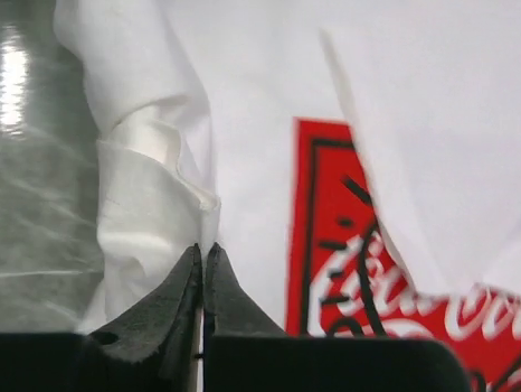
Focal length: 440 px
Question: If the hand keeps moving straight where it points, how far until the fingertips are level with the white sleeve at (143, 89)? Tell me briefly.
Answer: Approx. 6.5 centimetres.

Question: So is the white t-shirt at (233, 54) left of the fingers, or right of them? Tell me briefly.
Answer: For the white t-shirt, it's right.

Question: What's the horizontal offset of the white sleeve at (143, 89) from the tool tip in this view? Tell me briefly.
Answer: It's 2.6 centimetres to the left.

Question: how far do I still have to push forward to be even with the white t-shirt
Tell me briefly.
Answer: That'd be 15.1 centimetres.

